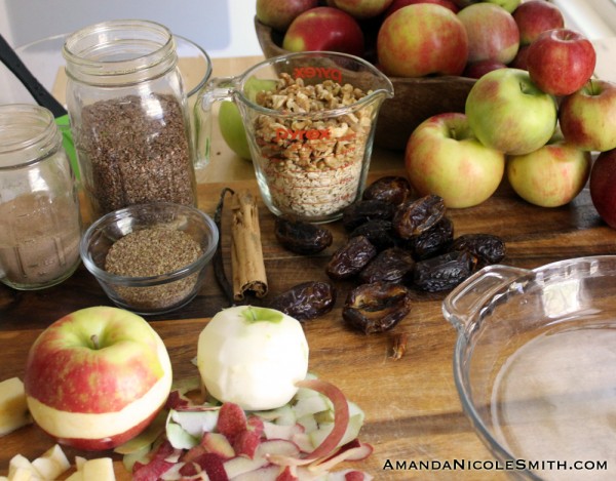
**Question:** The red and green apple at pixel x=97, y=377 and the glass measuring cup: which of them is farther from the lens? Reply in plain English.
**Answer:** Checking the red and green apple at pixel x=97, y=377 against the glass measuring cup, the farther from the camera turns out to be the glass measuring cup.

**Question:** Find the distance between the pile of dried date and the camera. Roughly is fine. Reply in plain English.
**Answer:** From the lens, the pile of dried date is about 0.88 metres away.

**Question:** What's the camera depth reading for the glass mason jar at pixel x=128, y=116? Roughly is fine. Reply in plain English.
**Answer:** Along the camera's viewing axis, the glass mason jar at pixel x=128, y=116 is 0.87 metres out.

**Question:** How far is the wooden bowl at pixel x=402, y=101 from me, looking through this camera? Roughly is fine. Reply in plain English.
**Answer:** The wooden bowl at pixel x=402, y=101 is at a depth of 0.98 metres.

